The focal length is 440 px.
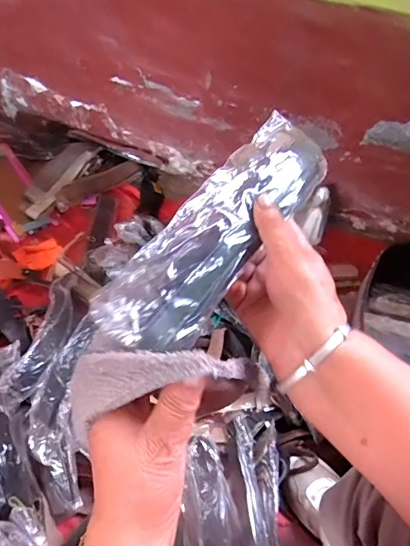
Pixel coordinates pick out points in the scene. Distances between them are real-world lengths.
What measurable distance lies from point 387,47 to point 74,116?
781 mm

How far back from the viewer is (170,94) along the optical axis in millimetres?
1020

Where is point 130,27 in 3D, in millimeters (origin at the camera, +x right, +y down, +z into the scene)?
(-157, -516, 923)

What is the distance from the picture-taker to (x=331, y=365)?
0.279 meters

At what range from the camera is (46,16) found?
0.962m

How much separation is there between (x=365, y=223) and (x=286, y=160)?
2.654 feet

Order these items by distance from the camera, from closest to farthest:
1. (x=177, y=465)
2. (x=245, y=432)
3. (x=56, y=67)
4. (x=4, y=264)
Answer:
(x=177, y=465)
(x=245, y=432)
(x=4, y=264)
(x=56, y=67)

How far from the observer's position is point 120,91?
1.049 meters

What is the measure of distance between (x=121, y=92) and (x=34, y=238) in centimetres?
40.2

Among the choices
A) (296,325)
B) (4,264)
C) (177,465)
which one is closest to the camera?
(177,465)

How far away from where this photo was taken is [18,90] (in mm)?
1183

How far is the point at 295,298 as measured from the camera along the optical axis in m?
0.290

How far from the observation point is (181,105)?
1.032m

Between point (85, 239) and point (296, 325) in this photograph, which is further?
point (85, 239)

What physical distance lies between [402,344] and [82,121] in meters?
0.958

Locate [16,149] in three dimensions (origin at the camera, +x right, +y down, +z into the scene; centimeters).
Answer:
(-46.1, -30.2, 107.3)

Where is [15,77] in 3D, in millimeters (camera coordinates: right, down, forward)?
(-498, -514, 1153)

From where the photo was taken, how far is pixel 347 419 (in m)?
0.279

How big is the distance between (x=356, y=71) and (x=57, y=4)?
0.633 meters

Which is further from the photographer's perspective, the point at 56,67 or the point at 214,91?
the point at 56,67

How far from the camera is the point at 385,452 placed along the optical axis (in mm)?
276

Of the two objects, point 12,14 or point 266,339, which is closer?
point 266,339

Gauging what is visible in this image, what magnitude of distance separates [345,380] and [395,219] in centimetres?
89.5
